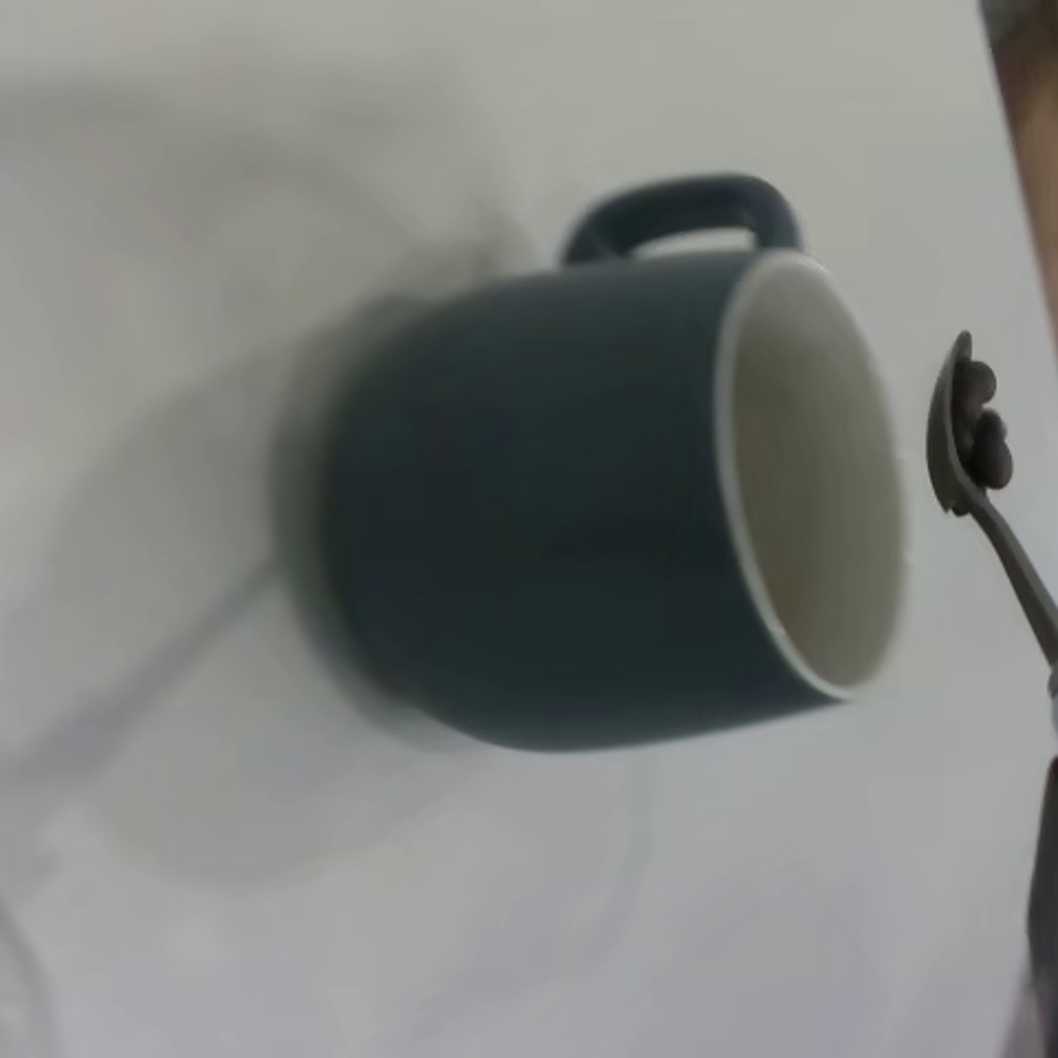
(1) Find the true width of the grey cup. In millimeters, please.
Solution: 119
